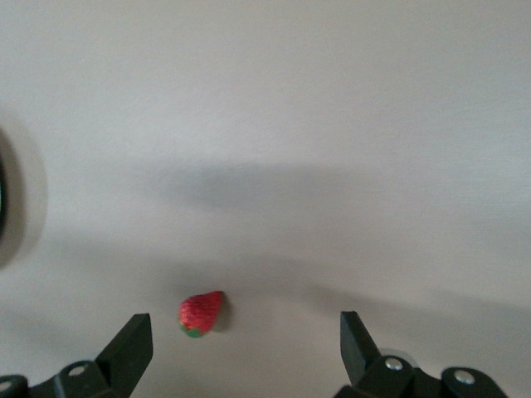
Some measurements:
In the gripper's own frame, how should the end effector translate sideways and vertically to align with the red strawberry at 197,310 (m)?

0.04 metres left and 0.03 metres down

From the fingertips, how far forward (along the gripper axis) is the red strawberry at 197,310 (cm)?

8 centimetres

